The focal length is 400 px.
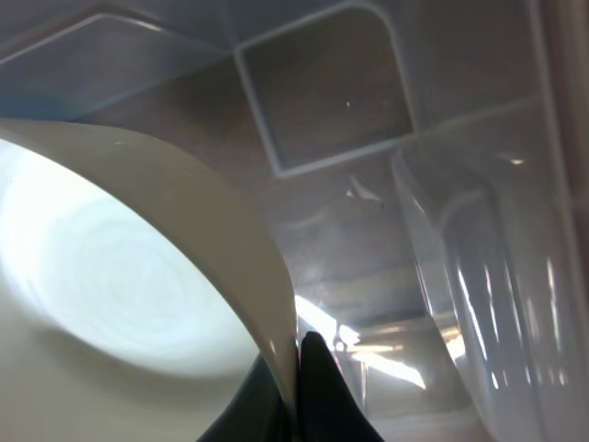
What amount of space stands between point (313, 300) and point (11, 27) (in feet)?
0.75

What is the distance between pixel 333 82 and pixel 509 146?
0.09 metres

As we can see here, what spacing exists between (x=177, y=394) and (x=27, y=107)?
0.631 ft

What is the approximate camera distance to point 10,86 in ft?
0.75

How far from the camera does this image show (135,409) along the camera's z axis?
0.14 metres

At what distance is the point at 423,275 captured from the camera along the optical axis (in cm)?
22.0

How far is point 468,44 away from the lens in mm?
182

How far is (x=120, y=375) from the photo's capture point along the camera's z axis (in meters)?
0.15

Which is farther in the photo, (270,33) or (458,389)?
(458,389)

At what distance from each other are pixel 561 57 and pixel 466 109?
4.4cm

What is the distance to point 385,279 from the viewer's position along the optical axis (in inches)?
8.84

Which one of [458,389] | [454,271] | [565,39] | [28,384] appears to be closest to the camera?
[28,384]

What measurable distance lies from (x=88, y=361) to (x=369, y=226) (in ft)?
0.48

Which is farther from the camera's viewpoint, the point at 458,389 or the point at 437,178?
the point at 458,389

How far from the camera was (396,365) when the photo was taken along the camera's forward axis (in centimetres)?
24.0

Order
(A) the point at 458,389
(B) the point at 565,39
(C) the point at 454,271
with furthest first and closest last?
(A) the point at 458,389 > (C) the point at 454,271 > (B) the point at 565,39

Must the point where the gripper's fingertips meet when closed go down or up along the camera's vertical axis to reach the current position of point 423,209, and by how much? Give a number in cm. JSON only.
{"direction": "up", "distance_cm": 4.1}

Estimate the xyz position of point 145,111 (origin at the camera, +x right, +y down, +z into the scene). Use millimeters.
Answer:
(-82, -61, 218)

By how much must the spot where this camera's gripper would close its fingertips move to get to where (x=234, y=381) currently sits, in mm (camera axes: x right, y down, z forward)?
(-20, 23, 49)

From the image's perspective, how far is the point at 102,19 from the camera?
207 mm

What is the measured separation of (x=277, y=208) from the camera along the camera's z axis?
22.2 cm

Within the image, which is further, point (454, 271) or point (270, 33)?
point (454, 271)

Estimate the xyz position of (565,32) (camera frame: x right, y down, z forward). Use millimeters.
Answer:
(119, -83, 174)

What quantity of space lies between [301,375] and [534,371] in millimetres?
214

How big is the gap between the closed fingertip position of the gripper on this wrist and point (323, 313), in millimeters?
146

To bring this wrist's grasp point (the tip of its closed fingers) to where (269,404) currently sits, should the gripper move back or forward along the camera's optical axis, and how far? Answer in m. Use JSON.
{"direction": "back", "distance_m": 0.034}

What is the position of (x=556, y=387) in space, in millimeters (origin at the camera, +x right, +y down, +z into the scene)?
(150, 95, 227)
